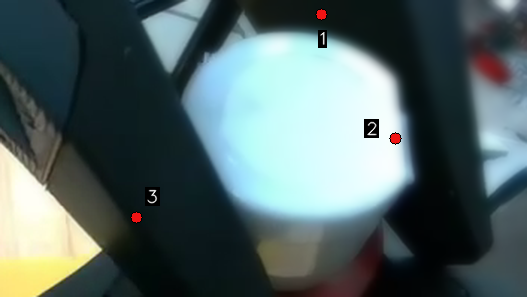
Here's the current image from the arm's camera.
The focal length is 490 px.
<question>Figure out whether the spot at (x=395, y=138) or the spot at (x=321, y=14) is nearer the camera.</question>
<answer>the spot at (x=395, y=138)</answer>
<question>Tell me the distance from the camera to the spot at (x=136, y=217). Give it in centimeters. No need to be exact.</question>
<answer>approximately 5 centimetres</answer>
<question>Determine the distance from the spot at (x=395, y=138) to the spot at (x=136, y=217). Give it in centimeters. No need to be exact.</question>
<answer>approximately 3 centimetres</answer>
